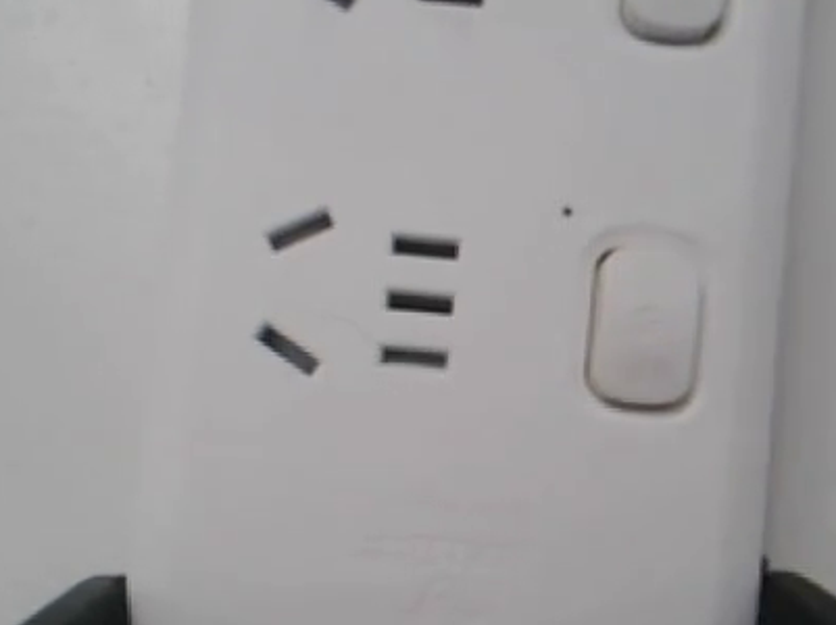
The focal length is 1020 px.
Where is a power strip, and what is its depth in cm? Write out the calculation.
Pixel: (461, 484)
Endpoints: (182, 328), (774, 374)
Span in pixels = sqrt((774 - 182)**2 + (374 - 328)**2) = 594 px
Actual span ~ 6.6 cm
Distance from the camera = focal length * actual span / span in pixels = 1020 * 6.6 / 594 = 11.3 cm
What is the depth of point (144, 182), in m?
0.14
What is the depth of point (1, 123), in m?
0.14
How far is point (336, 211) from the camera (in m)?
0.11
